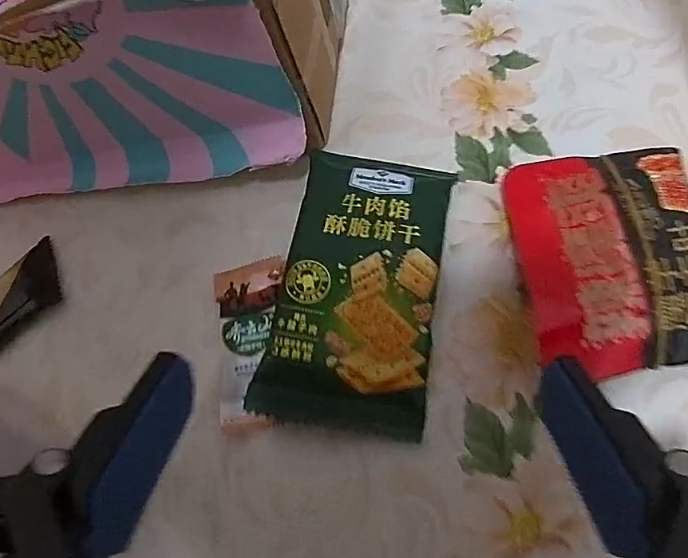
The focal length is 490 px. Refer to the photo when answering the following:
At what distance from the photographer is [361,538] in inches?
5.09

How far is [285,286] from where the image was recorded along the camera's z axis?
151 mm

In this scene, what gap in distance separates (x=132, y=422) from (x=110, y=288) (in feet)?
0.386

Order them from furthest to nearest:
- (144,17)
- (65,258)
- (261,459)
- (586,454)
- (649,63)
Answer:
(65,258) → (649,63) → (261,459) → (144,17) → (586,454)

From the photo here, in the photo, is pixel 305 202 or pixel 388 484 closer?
pixel 388 484

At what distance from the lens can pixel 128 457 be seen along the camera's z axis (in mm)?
81

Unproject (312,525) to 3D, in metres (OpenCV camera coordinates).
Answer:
(-0.010, 0.074, 0.134)

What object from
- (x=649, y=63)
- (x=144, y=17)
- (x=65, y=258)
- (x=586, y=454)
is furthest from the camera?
(x=65, y=258)

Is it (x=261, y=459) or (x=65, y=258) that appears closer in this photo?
(x=261, y=459)

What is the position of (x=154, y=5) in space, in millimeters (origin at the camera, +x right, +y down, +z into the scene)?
(-56, -78, 118)

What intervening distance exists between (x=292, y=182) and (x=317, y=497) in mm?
114

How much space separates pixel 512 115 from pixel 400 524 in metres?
0.150

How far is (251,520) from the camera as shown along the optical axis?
138mm

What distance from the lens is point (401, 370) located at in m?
0.139

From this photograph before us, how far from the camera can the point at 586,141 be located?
16.2cm

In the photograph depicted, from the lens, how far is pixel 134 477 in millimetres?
82

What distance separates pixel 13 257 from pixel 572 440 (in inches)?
9.94

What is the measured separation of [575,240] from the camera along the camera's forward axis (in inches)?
5.25

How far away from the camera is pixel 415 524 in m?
0.128

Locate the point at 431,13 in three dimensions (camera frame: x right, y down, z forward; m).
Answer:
(0.042, -0.127, 0.208)

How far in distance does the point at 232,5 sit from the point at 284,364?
0.345ft

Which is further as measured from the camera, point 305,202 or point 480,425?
point 305,202

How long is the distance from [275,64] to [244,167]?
4.8cm
